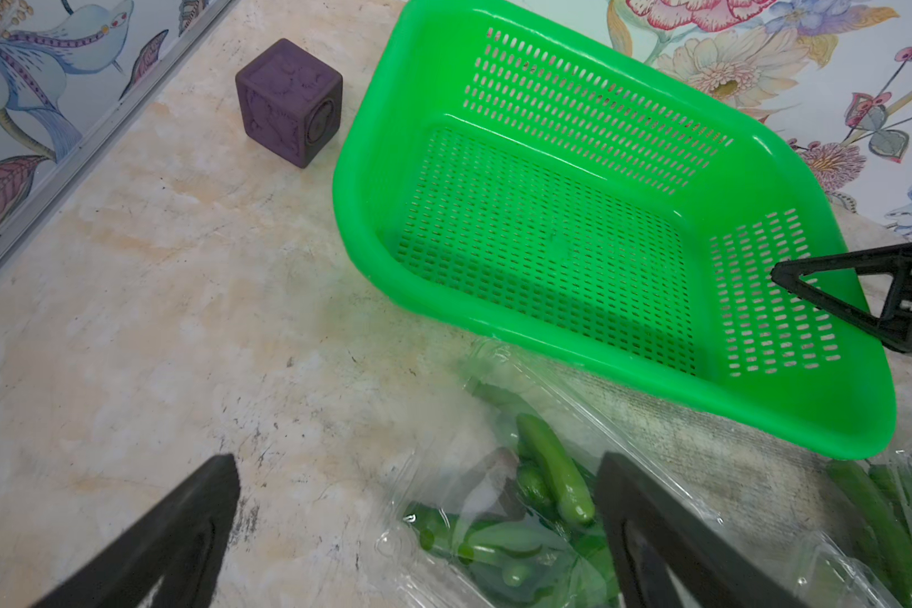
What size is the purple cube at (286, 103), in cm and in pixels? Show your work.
Physical span ≈ 7.5 cm
Edge pixels: (260, 143), (316, 58)
Span in the image = √((316 − 260)² + (143 − 58)²) = 102 px
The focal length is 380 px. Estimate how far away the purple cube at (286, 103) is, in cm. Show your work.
Distance from the camera = focal length × physical span / span in the image = 380 × 7.5 / 102 = 27.9 cm
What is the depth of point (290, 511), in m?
0.212
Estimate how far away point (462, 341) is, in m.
0.281
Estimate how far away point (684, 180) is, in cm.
36.4
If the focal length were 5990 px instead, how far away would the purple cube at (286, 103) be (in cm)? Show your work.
Distance from the camera = focal length × physical span / span in the image = 5990 × 7.5 / 102 = 440.4 cm
